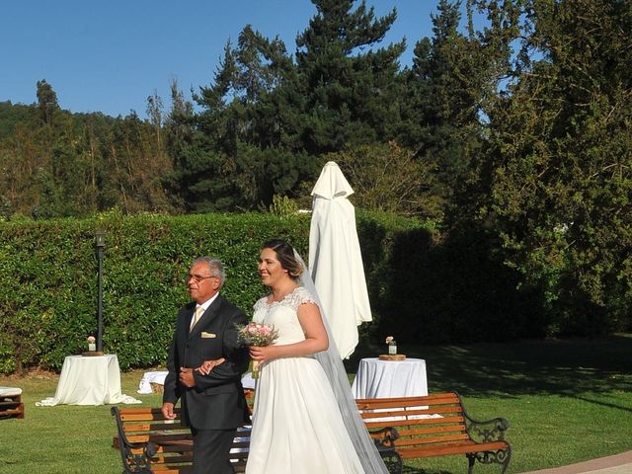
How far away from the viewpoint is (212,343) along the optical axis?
589 centimetres

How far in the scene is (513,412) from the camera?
12.9 m

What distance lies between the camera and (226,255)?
19312 mm

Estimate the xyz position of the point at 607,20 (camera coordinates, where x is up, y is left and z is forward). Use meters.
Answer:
(3.11, -4.19, 13.54)

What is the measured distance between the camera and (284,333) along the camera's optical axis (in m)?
5.98

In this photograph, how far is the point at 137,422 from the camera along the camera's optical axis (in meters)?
7.21

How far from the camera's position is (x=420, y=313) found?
23875mm

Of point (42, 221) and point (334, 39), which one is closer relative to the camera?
point (42, 221)

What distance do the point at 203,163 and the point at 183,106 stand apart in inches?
575

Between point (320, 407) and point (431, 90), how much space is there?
40140mm

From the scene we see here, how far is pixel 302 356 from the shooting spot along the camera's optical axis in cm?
605

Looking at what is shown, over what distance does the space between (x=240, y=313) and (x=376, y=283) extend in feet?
57.0

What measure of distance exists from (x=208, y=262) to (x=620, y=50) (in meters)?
9.41

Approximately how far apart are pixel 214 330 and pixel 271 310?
39 centimetres

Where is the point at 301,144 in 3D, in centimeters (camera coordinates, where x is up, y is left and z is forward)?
(410, 64, 4191)

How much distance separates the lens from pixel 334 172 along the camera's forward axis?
12320mm

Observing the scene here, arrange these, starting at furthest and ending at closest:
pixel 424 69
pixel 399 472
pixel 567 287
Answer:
pixel 424 69
pixel 567 287
pixel 399 472

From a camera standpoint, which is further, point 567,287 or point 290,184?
point 290,184

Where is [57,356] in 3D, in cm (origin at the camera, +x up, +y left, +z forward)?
(-222, 477, 1744)

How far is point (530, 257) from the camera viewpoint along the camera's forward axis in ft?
45.2

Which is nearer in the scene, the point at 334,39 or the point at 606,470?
the point at 606,470

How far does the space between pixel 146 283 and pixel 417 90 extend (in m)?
30.1

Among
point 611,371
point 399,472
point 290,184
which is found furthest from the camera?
point 290,184
